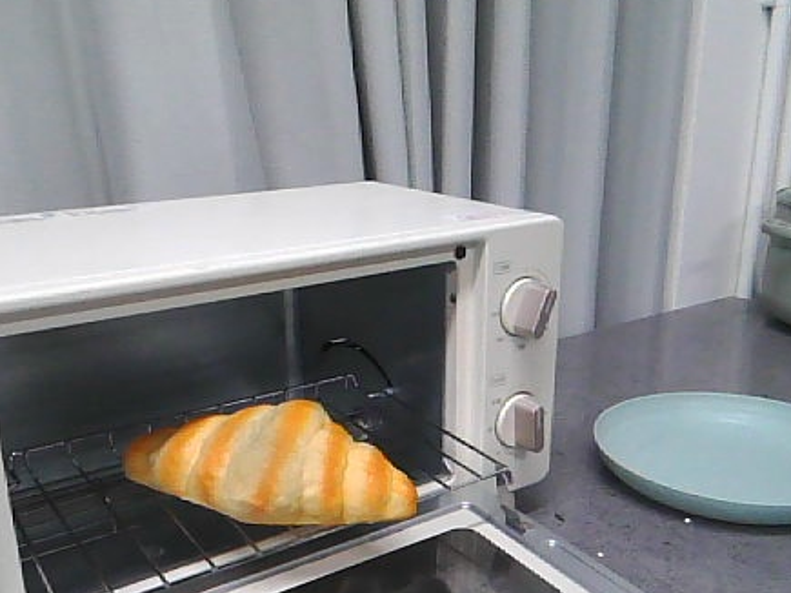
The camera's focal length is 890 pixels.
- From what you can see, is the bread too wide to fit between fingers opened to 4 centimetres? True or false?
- true
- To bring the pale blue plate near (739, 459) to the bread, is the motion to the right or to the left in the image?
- left
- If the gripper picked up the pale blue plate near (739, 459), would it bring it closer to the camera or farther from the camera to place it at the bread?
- closer
